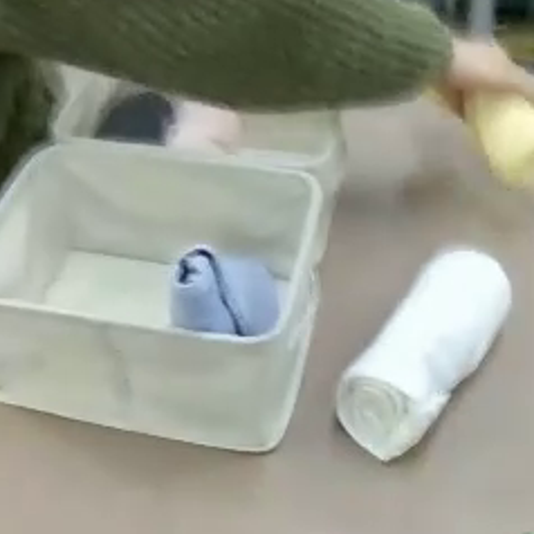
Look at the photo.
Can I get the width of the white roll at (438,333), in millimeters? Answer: 85 mm
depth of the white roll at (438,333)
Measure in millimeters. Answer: 669 mm
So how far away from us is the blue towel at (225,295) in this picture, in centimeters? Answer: 60.3 cm
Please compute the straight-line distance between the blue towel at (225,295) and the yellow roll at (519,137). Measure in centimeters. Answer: 42.3 cm
